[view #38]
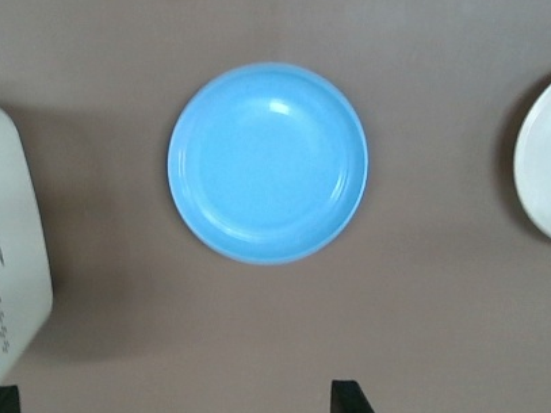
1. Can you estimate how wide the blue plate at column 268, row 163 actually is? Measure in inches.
8.0
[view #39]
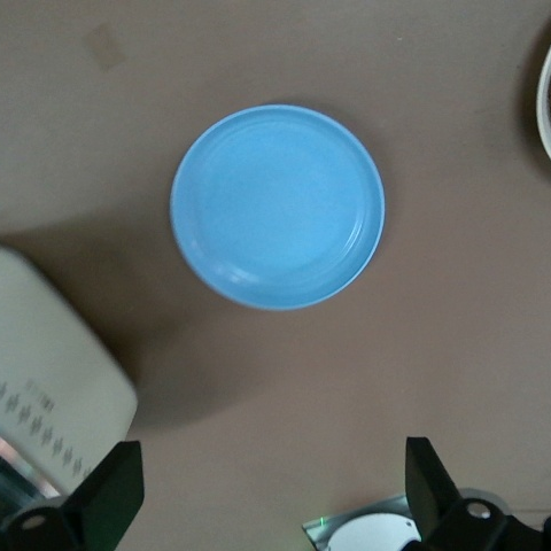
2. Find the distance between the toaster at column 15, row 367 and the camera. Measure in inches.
14.2
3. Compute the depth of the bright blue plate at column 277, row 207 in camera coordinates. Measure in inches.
17.1
